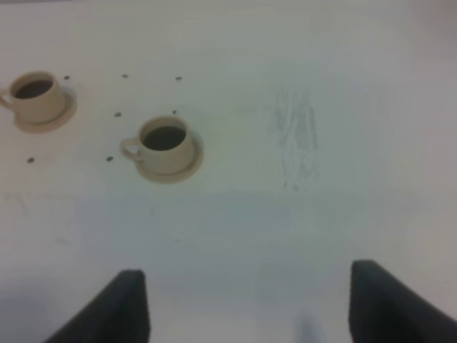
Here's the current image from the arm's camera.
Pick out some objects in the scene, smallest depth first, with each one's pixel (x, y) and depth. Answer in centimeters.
beige coffee cup: [174, 161]; 43.6 cm
beige saucer: [150, 176]; 45.6 cm
beige coffee cup: [37, 97]; 48.7 cm
beige saucer: [71, 103]; 54.0 cm

